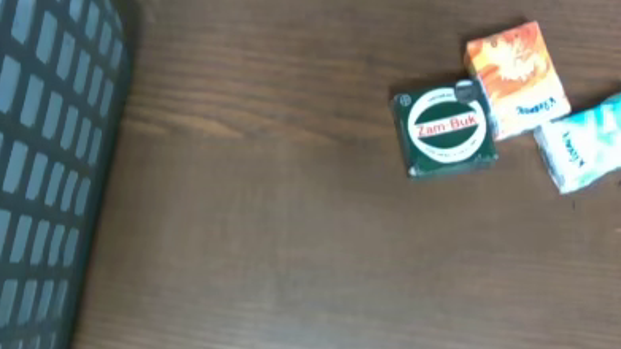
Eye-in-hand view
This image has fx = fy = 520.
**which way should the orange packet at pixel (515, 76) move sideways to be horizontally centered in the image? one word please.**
left

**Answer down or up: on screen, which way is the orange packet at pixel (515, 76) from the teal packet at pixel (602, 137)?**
up

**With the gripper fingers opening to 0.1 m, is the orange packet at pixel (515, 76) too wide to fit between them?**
no

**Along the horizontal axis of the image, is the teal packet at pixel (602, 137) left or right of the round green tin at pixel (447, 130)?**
right

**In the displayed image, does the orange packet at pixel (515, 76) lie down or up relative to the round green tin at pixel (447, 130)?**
up

